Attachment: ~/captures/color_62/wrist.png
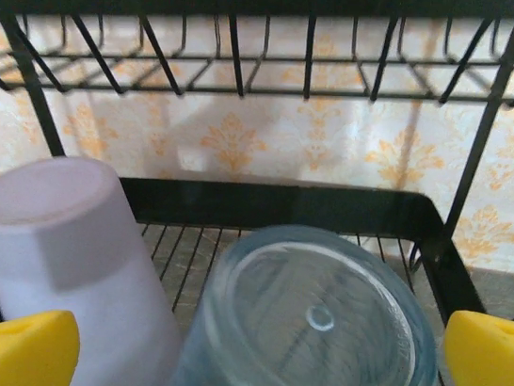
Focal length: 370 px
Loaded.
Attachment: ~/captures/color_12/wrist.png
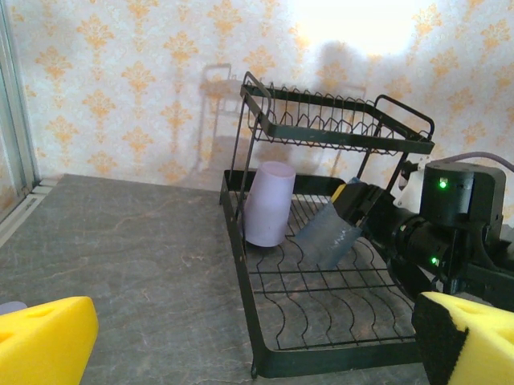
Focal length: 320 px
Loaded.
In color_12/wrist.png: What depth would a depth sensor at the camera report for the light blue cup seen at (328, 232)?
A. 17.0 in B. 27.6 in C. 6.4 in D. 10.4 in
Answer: A
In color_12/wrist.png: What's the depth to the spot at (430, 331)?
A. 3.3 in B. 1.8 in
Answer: A
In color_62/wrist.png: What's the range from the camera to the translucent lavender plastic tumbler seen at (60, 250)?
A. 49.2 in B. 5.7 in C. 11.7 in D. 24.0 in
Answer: B
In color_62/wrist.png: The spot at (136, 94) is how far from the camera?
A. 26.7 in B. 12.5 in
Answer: B
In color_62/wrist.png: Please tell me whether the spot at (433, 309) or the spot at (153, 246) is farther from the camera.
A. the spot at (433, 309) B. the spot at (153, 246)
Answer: B
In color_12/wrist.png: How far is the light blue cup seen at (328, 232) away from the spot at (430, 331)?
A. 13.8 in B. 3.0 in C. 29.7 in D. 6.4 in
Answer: A
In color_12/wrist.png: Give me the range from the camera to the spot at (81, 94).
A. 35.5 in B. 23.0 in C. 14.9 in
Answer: B
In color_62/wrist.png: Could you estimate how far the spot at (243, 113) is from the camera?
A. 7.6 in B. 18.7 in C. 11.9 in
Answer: C
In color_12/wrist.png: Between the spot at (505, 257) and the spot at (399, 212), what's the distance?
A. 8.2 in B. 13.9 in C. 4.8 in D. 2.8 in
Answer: C
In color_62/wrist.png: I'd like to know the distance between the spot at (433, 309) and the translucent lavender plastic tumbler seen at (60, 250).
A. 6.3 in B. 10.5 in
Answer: B
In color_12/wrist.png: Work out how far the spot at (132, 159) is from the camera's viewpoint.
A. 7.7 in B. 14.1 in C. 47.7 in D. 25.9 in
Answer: D
